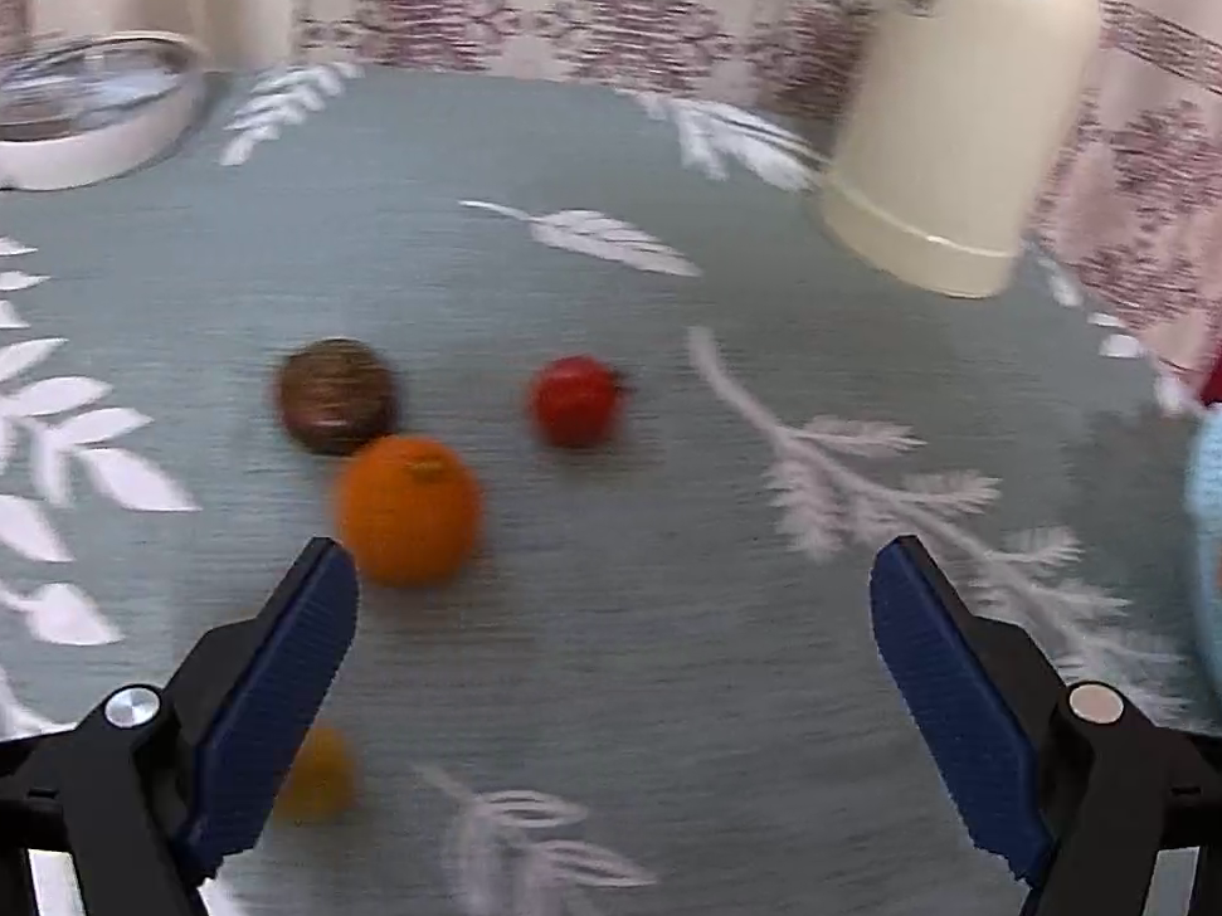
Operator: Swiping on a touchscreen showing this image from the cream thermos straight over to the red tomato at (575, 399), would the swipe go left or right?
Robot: left
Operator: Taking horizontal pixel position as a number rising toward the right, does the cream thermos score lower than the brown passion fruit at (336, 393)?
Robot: no
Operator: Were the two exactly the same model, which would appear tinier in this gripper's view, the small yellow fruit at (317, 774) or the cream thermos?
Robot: the cream thermos
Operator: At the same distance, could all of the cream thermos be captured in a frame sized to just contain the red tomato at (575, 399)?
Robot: no
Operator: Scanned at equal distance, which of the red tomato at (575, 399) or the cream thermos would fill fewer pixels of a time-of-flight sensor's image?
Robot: the red tomato
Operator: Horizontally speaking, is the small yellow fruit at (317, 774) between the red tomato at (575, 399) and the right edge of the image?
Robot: no
